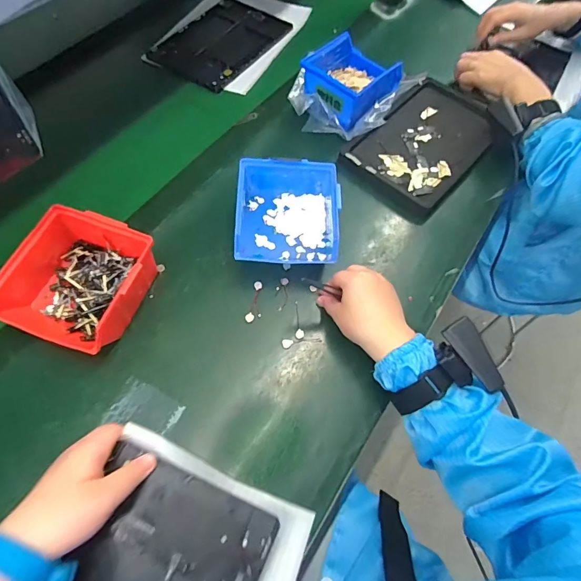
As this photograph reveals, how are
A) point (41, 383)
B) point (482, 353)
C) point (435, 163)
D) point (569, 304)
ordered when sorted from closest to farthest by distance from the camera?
1. point (482, 353)
2. point (41, 383)
3. point (435, 163)
4. point (569, 304)

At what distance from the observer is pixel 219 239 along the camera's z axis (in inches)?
20.31

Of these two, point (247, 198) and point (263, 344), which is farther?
point (247, 198)

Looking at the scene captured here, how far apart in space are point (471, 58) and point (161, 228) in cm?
55.9

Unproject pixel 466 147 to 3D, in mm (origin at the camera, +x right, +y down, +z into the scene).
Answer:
(265, -215, 609)

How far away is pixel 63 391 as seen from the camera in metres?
0.414

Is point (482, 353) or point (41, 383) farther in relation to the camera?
point (41, 383)

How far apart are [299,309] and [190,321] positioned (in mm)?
128

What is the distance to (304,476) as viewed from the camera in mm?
403

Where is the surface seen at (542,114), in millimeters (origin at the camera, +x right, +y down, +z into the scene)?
(360, -250, 576)

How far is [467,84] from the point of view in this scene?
0.660m

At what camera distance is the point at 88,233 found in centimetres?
47.3

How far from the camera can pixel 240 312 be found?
1.564ft

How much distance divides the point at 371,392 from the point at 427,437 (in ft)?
0.255

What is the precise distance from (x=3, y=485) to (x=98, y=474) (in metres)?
0.129

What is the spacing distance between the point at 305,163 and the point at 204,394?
303 millimetres

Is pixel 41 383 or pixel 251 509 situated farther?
pixel 41 383

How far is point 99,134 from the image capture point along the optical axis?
785mm

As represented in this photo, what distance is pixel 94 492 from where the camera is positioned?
30.1 centimetres

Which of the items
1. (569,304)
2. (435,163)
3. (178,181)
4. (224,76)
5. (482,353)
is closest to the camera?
(482,353)

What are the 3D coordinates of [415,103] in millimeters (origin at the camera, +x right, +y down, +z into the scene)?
(201, -301, 650)

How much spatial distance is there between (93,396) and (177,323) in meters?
0.114

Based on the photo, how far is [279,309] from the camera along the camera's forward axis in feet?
1.574
